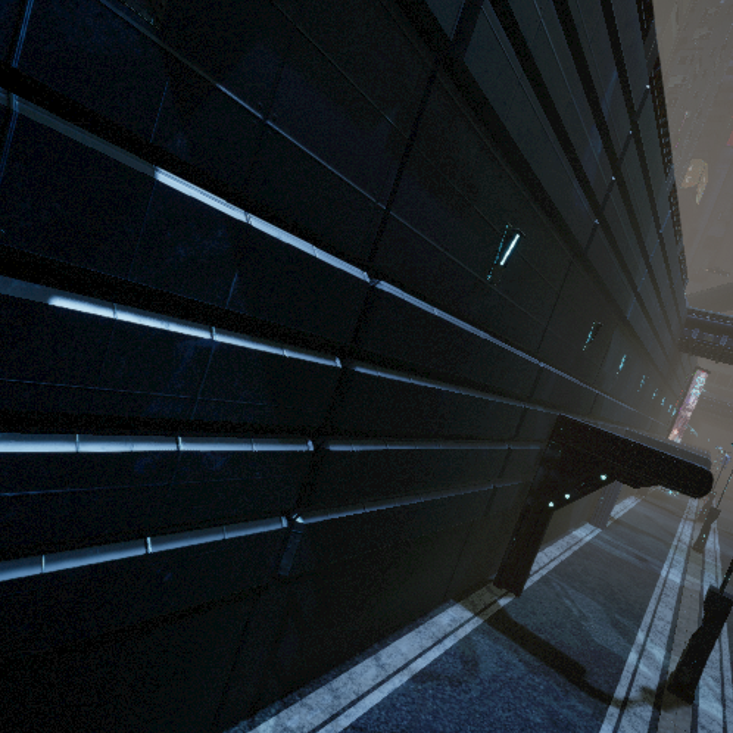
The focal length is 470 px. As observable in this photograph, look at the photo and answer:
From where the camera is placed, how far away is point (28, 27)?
8.96ft

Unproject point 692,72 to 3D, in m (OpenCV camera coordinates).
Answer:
(45.81, -40.99, 64.77)

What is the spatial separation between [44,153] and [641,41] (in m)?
9.86

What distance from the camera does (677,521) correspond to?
29840 mm

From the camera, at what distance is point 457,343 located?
678 cm

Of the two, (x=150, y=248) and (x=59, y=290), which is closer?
(x=59, y=290)

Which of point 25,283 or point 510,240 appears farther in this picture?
point 510,240

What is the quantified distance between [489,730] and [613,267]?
10209 millimetres

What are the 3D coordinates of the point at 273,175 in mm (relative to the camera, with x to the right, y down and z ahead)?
(-759, -1571, 4053)

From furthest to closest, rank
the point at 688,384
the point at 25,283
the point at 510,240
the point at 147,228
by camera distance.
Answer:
the point at 688,384
the point at 510,240
the point at 147,228
the point at 25,283

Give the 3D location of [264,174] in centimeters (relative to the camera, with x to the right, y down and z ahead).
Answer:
(-82, -156, 399)

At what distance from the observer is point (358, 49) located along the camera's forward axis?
14.1 feet

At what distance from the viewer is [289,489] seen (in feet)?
16.6

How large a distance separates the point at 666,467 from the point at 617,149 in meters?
6.94

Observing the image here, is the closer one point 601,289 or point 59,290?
point 59,290

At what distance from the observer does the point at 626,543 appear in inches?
804

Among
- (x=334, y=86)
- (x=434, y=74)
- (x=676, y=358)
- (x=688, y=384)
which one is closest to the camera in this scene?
(x=334, y=86)

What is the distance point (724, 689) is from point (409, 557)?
9303 mm

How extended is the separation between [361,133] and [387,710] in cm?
785

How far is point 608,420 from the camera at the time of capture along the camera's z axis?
17.7 metres

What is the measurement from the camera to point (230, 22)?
11.4ft

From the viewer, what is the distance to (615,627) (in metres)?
11.9

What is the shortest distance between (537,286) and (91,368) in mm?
7729
